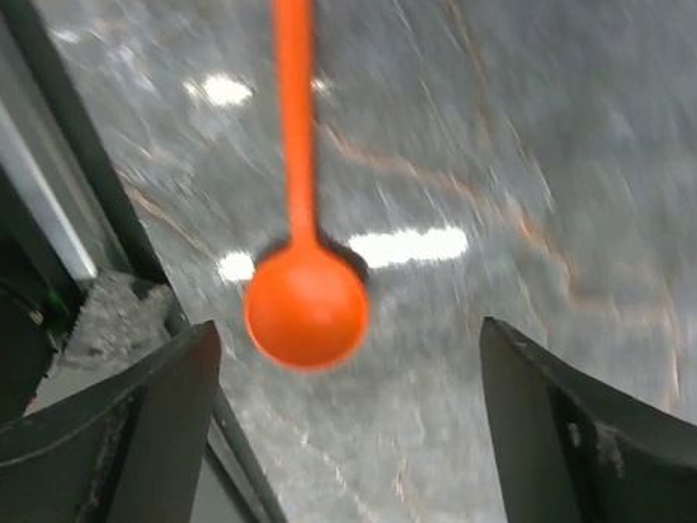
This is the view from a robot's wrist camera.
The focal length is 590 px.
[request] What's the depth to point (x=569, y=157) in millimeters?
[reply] 168mm.
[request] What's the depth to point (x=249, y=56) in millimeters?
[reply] 154mm.
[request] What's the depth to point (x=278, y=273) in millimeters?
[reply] 193mm.
